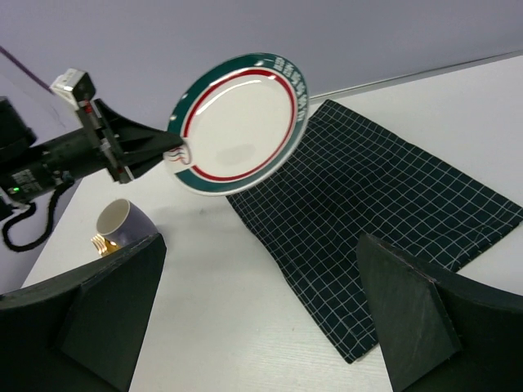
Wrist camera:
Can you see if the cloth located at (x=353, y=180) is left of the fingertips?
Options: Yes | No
No
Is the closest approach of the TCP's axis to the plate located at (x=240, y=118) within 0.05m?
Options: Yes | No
No
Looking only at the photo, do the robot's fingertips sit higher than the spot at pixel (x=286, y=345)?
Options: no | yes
yes
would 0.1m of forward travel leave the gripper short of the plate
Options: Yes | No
Yes
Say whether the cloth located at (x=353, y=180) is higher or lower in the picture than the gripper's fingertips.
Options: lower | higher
higher
